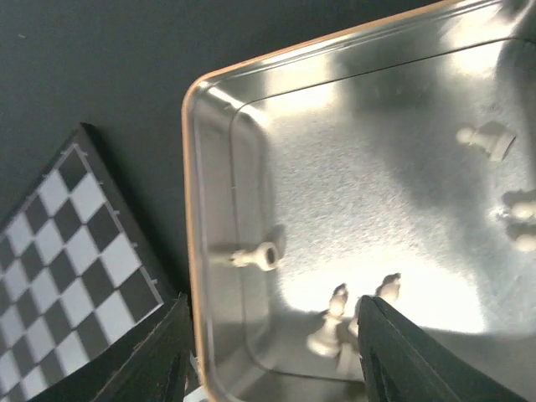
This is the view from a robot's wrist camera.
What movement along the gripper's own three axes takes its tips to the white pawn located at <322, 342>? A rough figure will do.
right 0.03 m, down 0.08 m and forward 0.06 m
